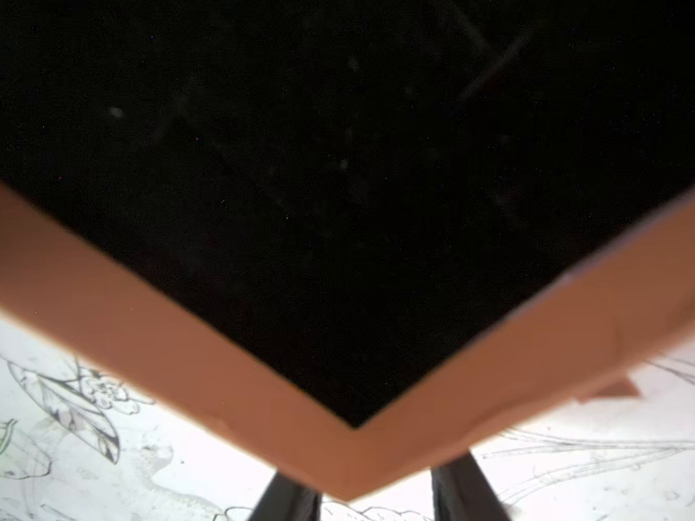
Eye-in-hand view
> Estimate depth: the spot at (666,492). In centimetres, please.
10.2 cm.
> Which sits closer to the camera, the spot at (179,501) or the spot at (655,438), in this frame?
The spot at (655,438).
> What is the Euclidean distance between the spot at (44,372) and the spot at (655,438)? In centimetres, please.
18.1 cm.
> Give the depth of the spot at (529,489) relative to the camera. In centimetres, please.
11.2 cm.
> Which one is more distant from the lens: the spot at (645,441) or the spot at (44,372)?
The spot at (44,372).
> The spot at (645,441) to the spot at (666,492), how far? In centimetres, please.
2.8 cm.
